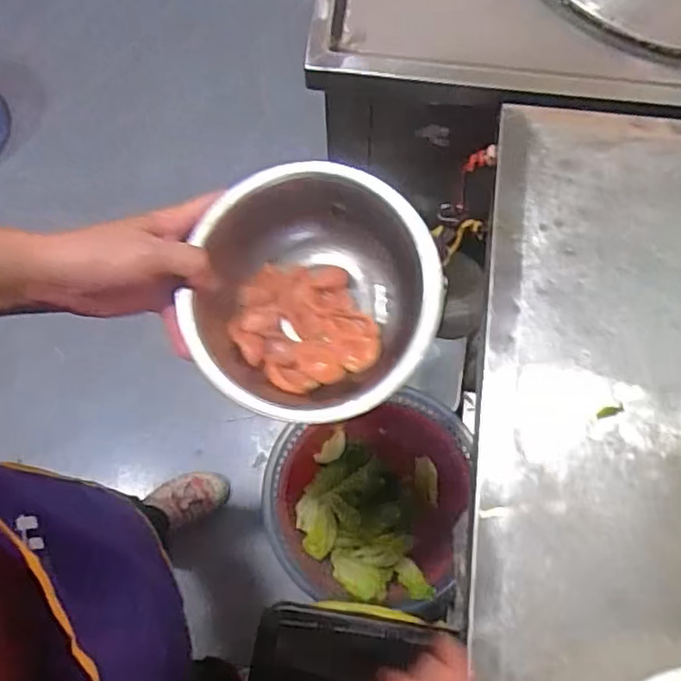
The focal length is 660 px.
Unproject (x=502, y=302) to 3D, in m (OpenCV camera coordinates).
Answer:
(0.134, -0.032, 0.540)

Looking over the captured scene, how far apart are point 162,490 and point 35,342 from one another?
0.387 meters

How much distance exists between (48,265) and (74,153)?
1445mm

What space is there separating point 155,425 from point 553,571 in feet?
3.297

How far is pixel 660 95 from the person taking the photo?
60.3cm

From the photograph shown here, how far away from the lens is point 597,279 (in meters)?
0.540

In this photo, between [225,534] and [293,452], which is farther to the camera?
[225,534]

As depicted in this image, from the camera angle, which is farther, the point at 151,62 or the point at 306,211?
the point at 151,62

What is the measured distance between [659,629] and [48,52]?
1840mm

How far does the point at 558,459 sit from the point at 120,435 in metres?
1.043

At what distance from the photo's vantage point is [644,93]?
60.8 cm

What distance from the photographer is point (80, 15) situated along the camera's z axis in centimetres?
170.1

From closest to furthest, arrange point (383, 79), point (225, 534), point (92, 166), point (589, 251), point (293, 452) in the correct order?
point (589, 251)
point (383, 79)
point (293, 452)
point (225, 534)
point (92, 166)

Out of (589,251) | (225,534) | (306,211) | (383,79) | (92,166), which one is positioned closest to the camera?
(306,211)

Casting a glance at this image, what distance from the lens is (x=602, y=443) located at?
1.664ft

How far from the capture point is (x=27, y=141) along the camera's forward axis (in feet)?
5.428

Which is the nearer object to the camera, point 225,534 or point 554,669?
point 554,669

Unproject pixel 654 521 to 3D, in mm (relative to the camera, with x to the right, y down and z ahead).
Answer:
(235, 135, 491)

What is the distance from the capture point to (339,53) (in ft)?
2.079

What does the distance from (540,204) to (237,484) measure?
90.8 centimetres

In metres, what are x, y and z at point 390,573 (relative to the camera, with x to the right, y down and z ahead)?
(0.073, 0.343, 0.967)

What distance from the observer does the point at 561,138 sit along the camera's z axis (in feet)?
1.886

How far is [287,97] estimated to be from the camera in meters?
1.688
